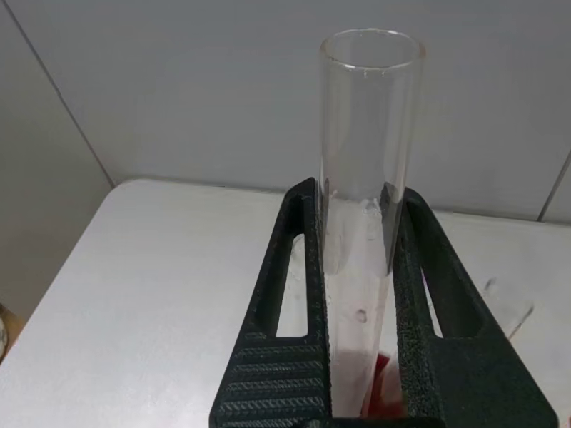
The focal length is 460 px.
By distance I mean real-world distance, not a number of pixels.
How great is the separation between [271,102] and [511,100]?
170 millimetres

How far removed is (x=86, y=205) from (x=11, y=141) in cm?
10.4

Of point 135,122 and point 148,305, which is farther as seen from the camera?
point 135,122

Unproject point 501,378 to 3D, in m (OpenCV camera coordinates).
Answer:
(0.034, 0.026, 0.071)

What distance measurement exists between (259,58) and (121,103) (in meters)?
0.14

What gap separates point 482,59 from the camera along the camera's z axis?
0.919 ft

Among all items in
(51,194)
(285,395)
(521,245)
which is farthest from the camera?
(51,194)

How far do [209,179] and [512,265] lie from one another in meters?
0.28

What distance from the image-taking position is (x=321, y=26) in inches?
11.49

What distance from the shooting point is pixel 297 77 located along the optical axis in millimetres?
328

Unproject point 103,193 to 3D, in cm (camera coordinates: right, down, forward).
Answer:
(-20.0, -2.2, 51.8)

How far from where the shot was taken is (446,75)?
11.61 inches

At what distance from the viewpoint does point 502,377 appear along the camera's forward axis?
0.232 feet

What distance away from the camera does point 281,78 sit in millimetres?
332

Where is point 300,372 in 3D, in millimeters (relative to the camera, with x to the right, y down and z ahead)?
(3, 26, 76)

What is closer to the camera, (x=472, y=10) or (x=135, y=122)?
(x=472, y=10)

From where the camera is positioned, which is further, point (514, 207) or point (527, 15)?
point (514, 207)

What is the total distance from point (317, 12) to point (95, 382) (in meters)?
0.29

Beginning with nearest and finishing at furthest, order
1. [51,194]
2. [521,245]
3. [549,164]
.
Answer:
[549,164] → [521,245] → [51,194]

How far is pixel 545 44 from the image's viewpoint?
0.859 feet

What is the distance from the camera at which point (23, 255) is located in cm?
71.5

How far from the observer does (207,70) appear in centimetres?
34.3

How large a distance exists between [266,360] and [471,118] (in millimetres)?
288
